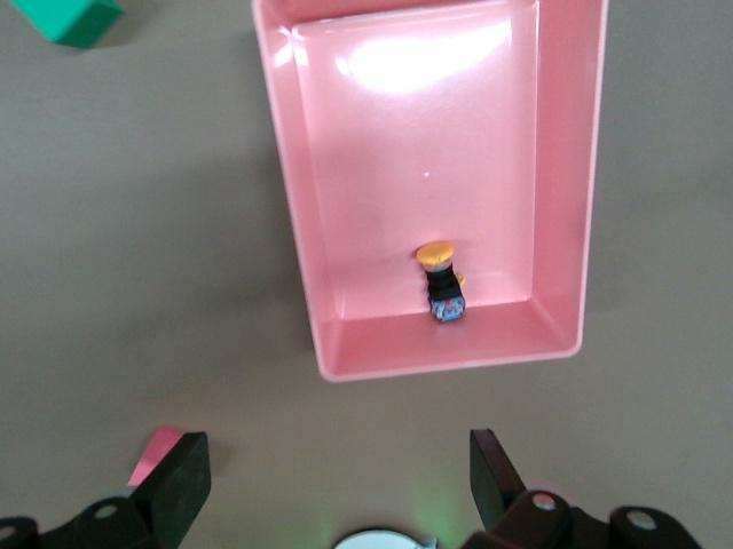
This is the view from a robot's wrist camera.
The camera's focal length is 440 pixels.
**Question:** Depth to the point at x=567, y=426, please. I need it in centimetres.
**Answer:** 57.0 centimetres.

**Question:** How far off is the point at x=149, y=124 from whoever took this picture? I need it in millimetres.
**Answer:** I'd estimate 419 millimetres.

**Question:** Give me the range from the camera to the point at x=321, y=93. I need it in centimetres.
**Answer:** Around 41.0 centimetres.

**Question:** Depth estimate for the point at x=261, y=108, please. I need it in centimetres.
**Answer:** I'd estimate 41.5 centimetres.

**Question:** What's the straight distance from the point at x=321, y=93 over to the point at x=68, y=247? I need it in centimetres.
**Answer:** 31.4 centimetres or so.

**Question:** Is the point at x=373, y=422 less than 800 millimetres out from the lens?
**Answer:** Yes.

